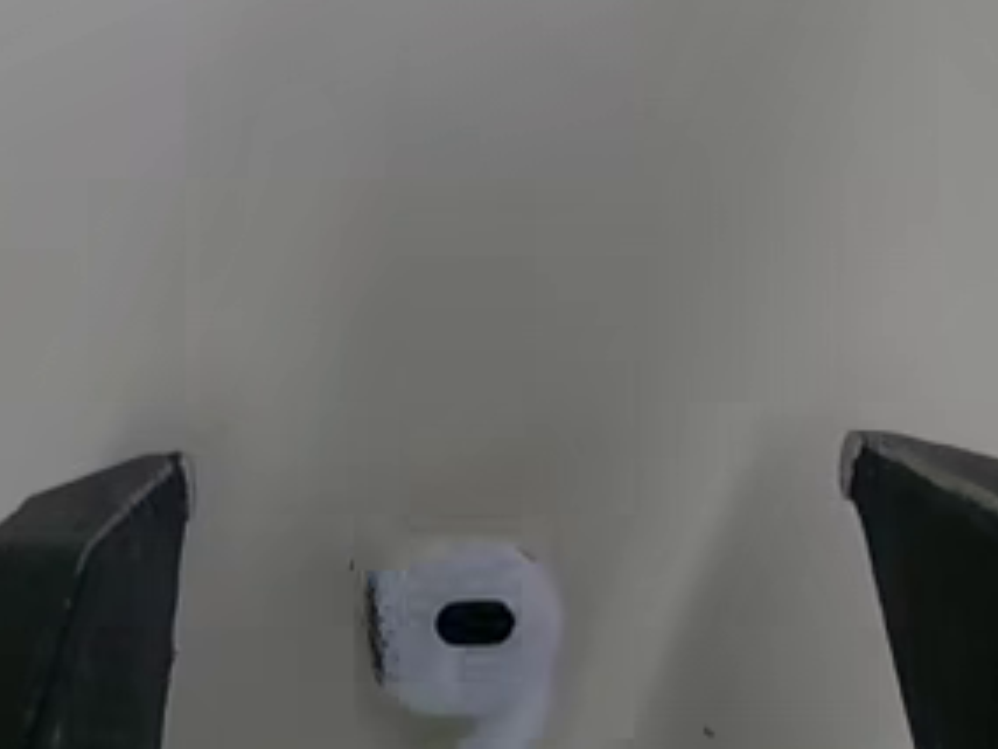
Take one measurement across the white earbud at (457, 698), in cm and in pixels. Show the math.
Actual size ≈ 1.3 cm
Endpoints: (393, 698), (548, 698)
Size in the image = 548 - 393 = 155 px
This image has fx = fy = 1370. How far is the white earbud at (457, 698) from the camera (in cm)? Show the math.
Distance from the camera = focal length × actual size / size in the image = 1370 × 1.3 / 155 = 11.5 cm
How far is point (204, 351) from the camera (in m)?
0.11
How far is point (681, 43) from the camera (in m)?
0.12
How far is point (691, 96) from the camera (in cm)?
12.0
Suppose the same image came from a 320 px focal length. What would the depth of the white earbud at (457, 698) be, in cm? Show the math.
Distance from the camera = focal length × actual size / size in the image = 320 × 1.3 / 155 = 2.7 cm
